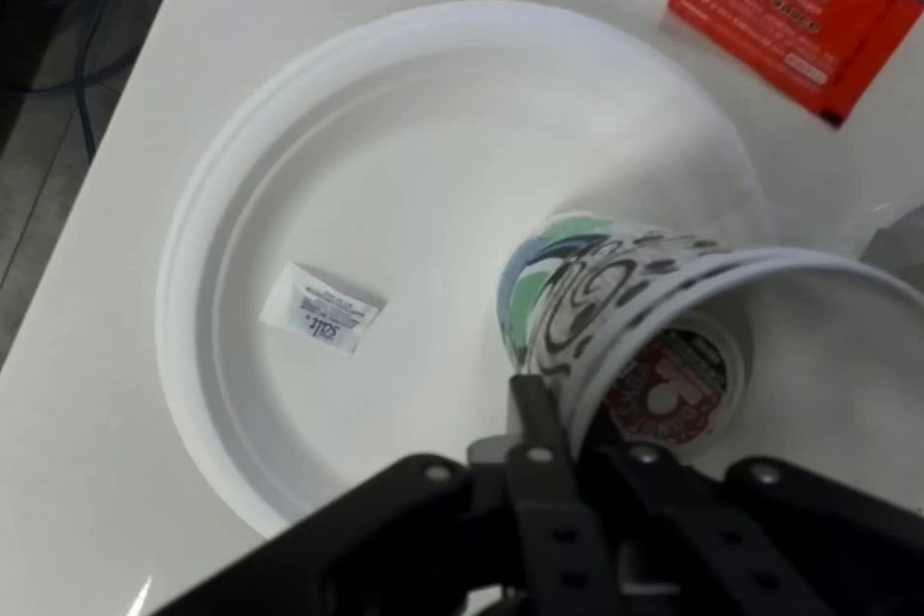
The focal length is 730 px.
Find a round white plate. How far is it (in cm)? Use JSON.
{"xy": [478, 116], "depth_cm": 25.2}
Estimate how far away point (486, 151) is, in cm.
25.9
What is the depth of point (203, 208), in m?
0.251
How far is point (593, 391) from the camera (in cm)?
15.2
